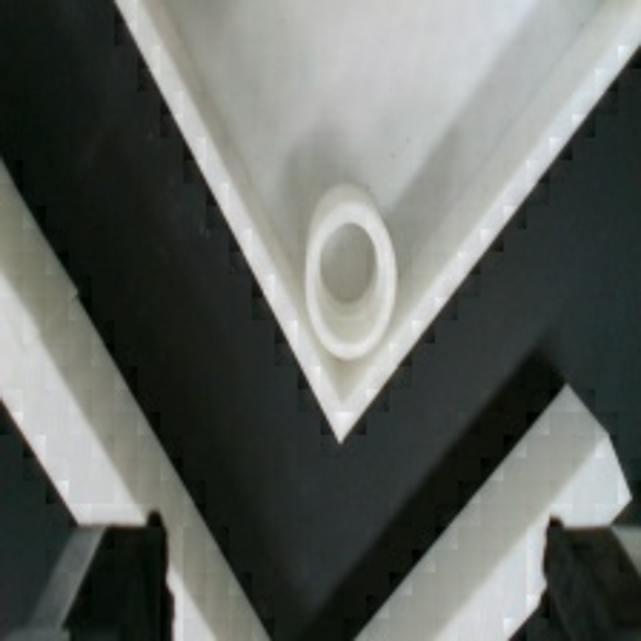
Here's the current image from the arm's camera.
From the viewpoint of this photo, pixel (258, 436) is 20 centimetres away.
Going straight from pixel (341, 52) to pixel (490, 459) covers 12 centimetres.
The vector from pixel (258, 436) to pixel (264, 559) has a length of 4 centimetres.
The straight-line distance between pixel (410, 559) and pixel (576, 444) is 8 centimetres.
Pixel (410, 559) and pixel (576, 444) differ in depth, and the closer of them is pixel (576, 444).
The camera depth at pixel (490, 459) is 21 centimetres.
Between pixel (442, 296) and pixel (264, 559), the one that lies farther from the camera is pixel (264, 559).
The estimated depth of pixel (341, 52) from the camera is 17 centimetres.
